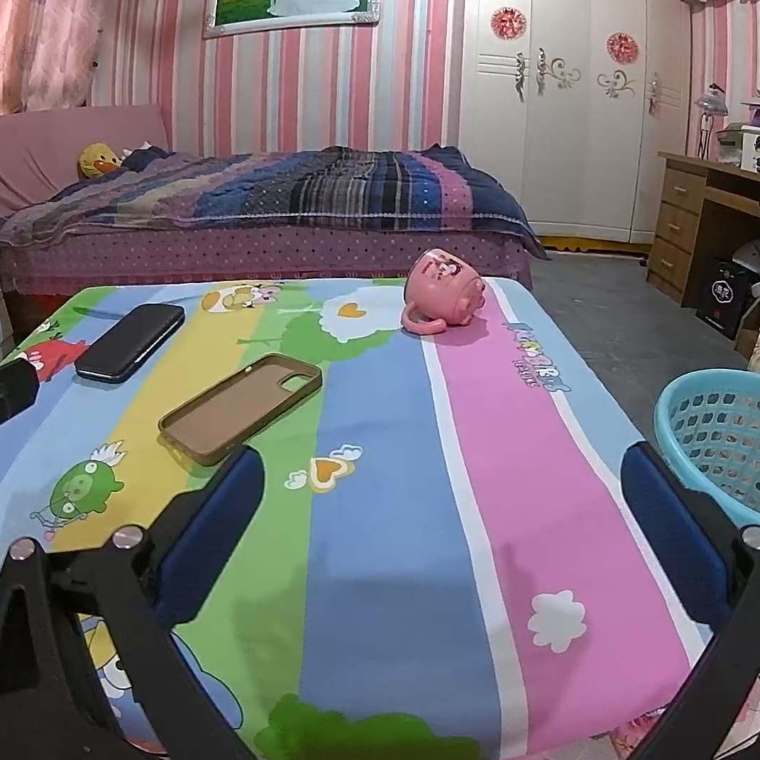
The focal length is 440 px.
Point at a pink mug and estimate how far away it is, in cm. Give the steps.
Location: (444, 292)
Edges: (405, 289), (484, 298)
Span in pixels = sqrt((484 - 405)**2 + (298 - 289)**2) = 80 px
Physical span ~ 9.0 cm
Distance from the camera = focal length * physical span / span in pixels = 440 * 9.0 / 80 = 49.5 cm
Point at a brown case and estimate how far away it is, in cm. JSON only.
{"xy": [227, 414], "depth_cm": 33.1}
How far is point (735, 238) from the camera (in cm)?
177.6
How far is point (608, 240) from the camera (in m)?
2.74
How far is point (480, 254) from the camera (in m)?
1.26
